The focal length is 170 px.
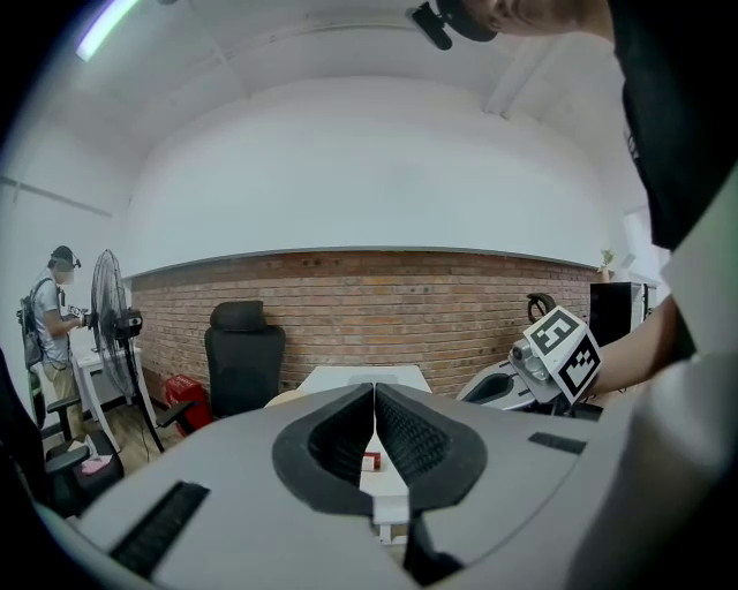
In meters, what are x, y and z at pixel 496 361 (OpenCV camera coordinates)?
(0.866, 0.453, 1.018)

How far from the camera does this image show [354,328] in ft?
3.29

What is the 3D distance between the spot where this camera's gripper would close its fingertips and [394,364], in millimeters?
975

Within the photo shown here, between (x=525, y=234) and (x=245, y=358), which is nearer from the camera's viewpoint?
(x=245, y=358)

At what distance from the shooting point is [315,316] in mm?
1000

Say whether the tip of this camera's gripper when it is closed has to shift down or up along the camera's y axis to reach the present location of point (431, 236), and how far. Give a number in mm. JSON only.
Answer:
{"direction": "up", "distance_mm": 375}

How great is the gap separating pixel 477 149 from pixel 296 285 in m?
1.55

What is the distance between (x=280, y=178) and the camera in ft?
2.83

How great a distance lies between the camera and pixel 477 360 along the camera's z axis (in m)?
1.02

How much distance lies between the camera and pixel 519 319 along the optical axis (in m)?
1.03

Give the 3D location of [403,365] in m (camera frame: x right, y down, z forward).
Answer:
(0.190, 0.424, 1.006)

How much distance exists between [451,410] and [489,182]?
1365 mm

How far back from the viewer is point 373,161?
876 millimetres

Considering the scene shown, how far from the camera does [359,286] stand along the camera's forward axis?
3.296 feet

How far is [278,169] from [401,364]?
4.685 ft

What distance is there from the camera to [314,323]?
3.281 feet

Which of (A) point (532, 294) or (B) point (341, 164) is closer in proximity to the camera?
(A) point (532, 294)

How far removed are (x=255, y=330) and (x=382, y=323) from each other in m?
0.72

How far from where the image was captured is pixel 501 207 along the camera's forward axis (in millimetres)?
894

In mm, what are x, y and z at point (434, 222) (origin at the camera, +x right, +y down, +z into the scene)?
(342, -403, 883)

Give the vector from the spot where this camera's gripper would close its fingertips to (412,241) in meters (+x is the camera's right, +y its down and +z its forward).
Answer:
(0.205, -0.343, 0.769)

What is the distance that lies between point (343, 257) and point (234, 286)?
30.15 inches

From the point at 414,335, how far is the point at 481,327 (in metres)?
0.46

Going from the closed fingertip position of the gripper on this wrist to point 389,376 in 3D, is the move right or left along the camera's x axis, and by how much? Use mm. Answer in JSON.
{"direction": "right", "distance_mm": 65}
